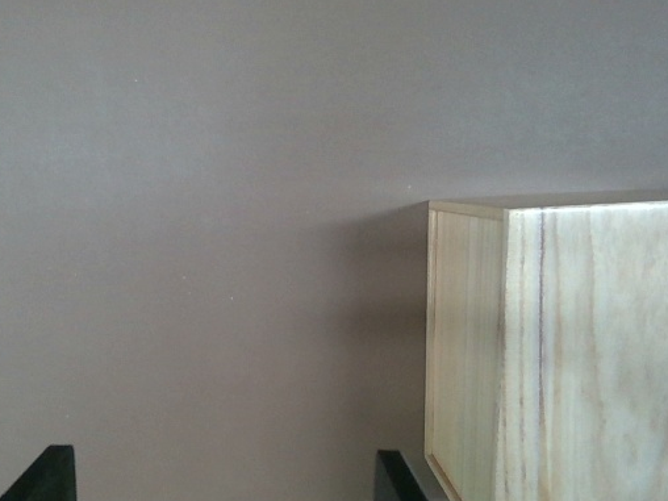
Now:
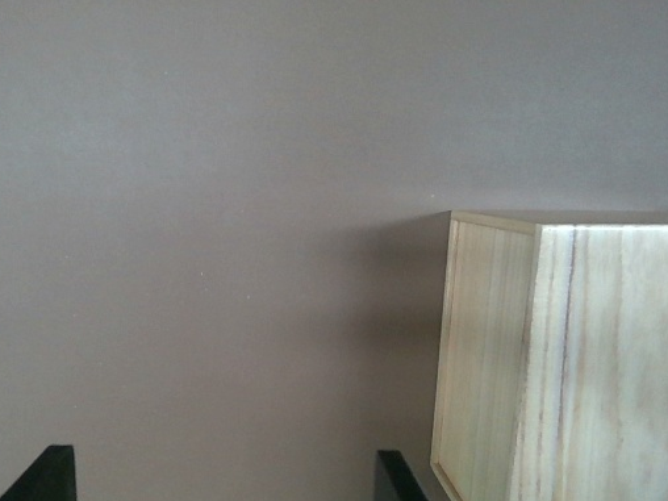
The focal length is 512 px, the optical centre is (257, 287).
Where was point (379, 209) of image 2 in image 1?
[357, 203]
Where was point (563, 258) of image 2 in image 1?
[532, 241]
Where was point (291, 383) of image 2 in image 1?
[280, 381]
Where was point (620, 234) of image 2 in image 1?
[587, 215]
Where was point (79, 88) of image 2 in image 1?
[52, 101]
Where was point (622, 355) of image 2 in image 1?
[599, 336]
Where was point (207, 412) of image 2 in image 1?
[198, 414]
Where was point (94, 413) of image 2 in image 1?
[86, 421]
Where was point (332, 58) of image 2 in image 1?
[300, 56]
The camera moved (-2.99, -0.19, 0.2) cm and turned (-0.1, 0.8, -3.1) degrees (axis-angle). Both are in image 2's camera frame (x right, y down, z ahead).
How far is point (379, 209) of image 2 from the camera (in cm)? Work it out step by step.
Same point in image 1: (357, 203)
Lens distortion: small
Corrected for the turn = (357, 203) rotated by (0.1, -0.8, 3.1) degrees = (354, 208)
Parallax in x = 354 − 379 = -25 px
Pixels from centre = 354 − 257 = 97 px
Depth = (focal length × move right − pixels from centre × move ahead) ÷ parallax = (512 × (-2.99) − 97 × 0.2) ÷ (-25) = (-1530.88 − 19.4) ÷ (-25) = -1550.28 ÷ (-25) = 62.0 cm
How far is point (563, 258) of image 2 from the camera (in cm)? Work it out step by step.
Same point in image 1: (532, 241)
Lens distortion: small
Corrected for the turn = (532, 241) rotated by (0.1, -0.8, 3.1) degrees = (525, 255)
Parallax in x = 525 − 563 = -38 px
Pixels from centre = 525 − 257 = 268 px
Depth = (focal length × move right − pixels from centre × move ahead) ÷ parallax = (512 × (-2.99) − 268 × 0.2) ÷ (-38) = (-1530.88 − 53.6) ÷ (-38) = -1584.48 ÷ (-38) = 41.7 cm
